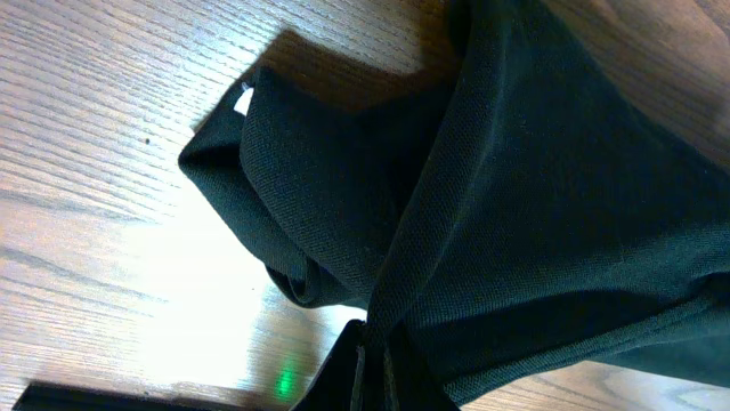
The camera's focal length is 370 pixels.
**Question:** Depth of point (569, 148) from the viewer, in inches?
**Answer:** 6.9 in

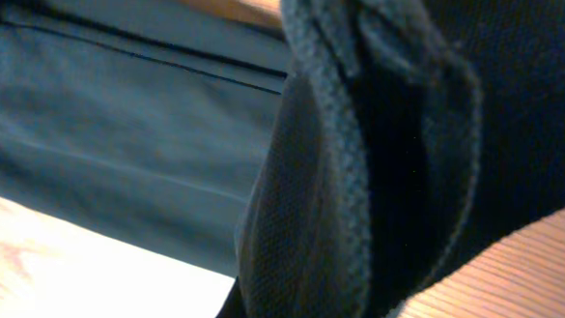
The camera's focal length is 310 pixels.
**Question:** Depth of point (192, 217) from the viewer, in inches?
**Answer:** 7.8 in

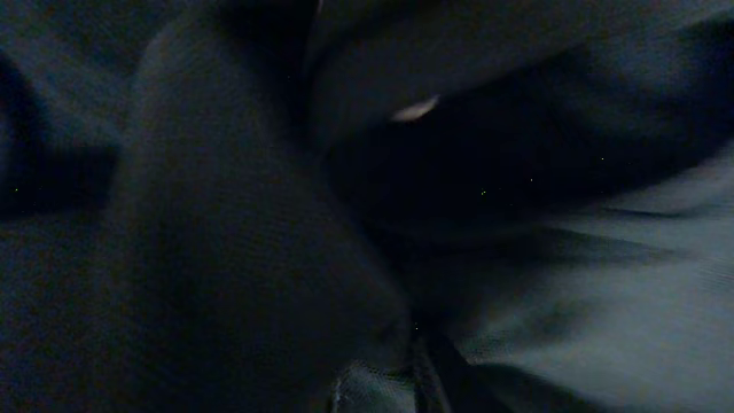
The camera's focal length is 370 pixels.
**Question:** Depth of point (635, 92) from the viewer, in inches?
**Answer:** 4.1 in

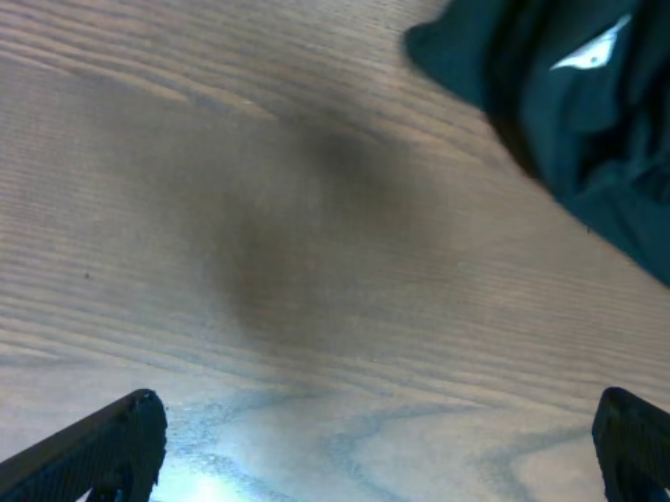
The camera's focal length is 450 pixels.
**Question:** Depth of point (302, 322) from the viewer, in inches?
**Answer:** 11.9 in

